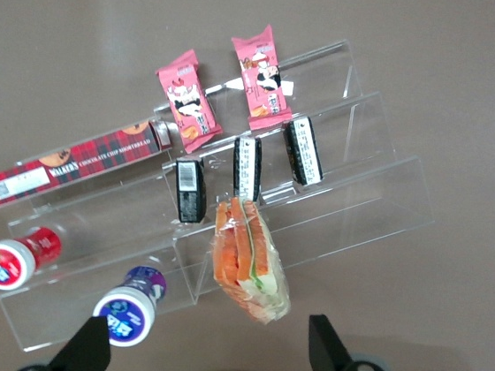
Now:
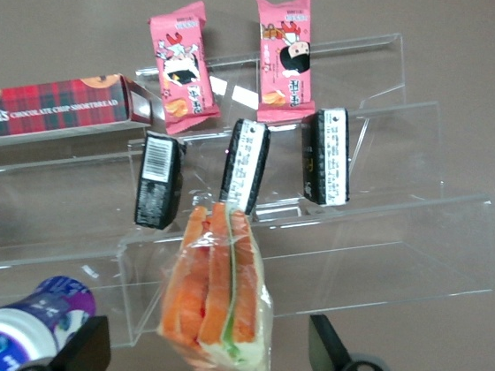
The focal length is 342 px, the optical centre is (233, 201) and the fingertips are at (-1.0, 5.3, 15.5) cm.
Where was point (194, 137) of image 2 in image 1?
[207, 152]
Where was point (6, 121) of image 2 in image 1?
[77, 169]
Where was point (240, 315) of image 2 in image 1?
[258, 261]
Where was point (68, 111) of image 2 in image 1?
[117, 154]
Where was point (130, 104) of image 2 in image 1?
[158, 140]
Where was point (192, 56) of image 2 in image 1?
[193, 94]
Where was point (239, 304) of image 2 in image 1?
[257, 256]
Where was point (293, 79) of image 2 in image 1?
[270, 95]
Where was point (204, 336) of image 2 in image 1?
[240, 277]
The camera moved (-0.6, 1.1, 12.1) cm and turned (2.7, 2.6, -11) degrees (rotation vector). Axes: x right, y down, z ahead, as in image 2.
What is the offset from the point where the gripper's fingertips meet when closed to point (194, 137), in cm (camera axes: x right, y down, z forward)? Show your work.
Match in image 1: (207, 152)
Lens distortion: small
Without the rotation = (207, 152) rotated by (-2.7, -2.6, 11) degrees = (200, 163)
Disparity in y = 163 - 137 = 26 px
Pixels from centre = 163 - 201 = -38 px
Depth = (focal length · move down - pixels from centre · move ahead) / disparity = (342 · 1.1 - (-38) · 12.1) / 26 = (376.2 - (-459.8)) / 26 = 836 / 26 = 32.2 cm
Right of the camera = (x - centre x) · depth / focal length = (194 - 233) · 32.2 / 342 = -3.7 cm
Down from the camera = (y - centre y) · depth / focal length = (137 - 201) · 32.2 / 342 = -6.0 cm
From the fingertips = (right, down, depth) - fingertips = (-3.7, -6.0, 32.2) - (-1.0, 5.3, 15.5) = (-2.7, -11.3, 16.7) cm
Would the fingertips close on that exact spot? no
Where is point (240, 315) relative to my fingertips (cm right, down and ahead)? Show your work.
Match in image 1: (258, 261)
Lens distortion: small
Without the rotation = (258, 261) rotated by (-2.7, -2.6, 11) degrees = (229, 280)
Disparity in y = 280 - 315 = -35 px
Pixels from centre = 280 - 201 = 79 px
Depth = (focal length · move down - pixels from centre · move ahead) / disparity = (342 · 1.1 - 79 · 12.1) / (-35) = (376.2 - 955.9) / (-35) = -579.7 / (-35) = 16.6 cm
Right of the camera = (x - centre x) · depth / focal length = (240 - 233) · 16.6 / 342 = 0.3 cm
Down from the camera = (y - centre y) · depth / focal length = (315 - 201) · 16.6 / 342 = 5.5 cm
From the fingertips = (right, down, depth) - fingertips = (0.3, 5.5, 16.6) - (-1.0, 5.3, 15.5) = (1.3, 0.2, 1.1) cm
Would the fingertips close on that exact spot? maybe
